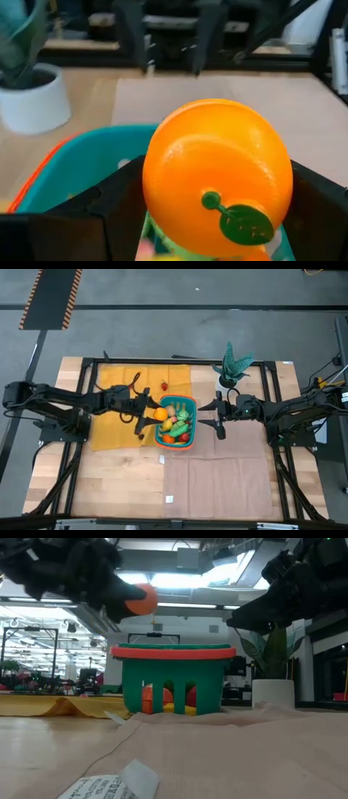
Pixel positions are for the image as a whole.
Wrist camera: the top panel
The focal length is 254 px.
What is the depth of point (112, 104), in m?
0.469
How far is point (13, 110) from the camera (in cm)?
35.9
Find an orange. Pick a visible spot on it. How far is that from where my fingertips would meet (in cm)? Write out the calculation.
Where the fingertips would meet: pixel (212, 167), depth ≈ 11.0 cm
Orange: pixel (216, 177), depth ≈ 7.6 cm
Ahead = object depth − fingertip depth = 7.6 − 11.0 = -3.4 cm
Right of the fingertips ≈ -0.2 cm
Down from the fingertips ≈ -0.3 cm
Distance = √(ahead² + right² + down²) = √((-3.4)² + (-0.2)² + (-0.3)²) = 3.4 cm
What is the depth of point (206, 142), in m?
0.077
